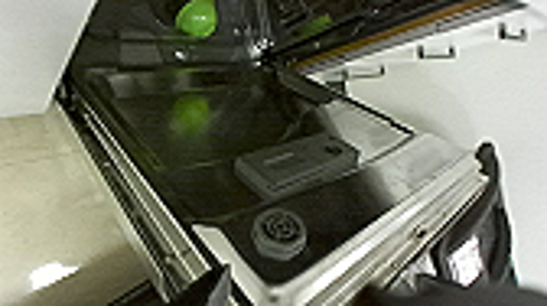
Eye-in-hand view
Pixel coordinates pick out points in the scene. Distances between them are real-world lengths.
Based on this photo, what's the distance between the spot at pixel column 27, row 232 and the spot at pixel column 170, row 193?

62.4 cm.

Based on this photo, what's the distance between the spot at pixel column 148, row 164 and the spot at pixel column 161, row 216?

9.3 cm.

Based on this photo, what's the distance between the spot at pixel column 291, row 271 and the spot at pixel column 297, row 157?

20.9 cm.

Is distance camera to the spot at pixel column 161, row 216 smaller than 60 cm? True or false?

True.

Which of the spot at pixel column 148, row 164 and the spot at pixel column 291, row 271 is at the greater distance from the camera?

The spot at pixel column 148, row 164.

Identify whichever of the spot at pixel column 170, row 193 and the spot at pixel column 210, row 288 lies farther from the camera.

The spot at pixel column 170, row 193.

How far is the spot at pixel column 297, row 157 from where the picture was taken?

45.6 cm.

